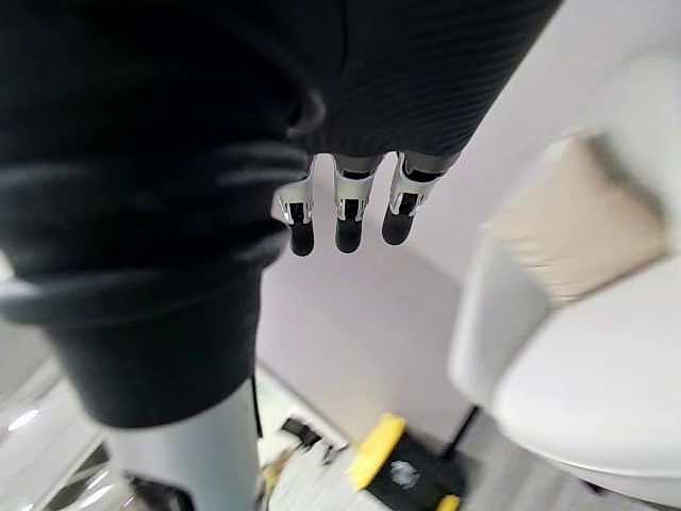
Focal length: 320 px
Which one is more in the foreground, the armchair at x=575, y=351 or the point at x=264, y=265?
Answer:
The point at x=264, y=265
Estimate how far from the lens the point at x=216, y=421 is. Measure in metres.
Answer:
0.067 m
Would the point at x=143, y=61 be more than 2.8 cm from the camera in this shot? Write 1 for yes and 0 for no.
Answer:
1
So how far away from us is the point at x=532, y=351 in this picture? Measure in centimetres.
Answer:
86.0 cm
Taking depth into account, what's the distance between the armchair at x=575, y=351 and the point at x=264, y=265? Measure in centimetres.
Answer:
85.5 cm
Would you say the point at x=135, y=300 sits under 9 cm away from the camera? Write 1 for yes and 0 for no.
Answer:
1
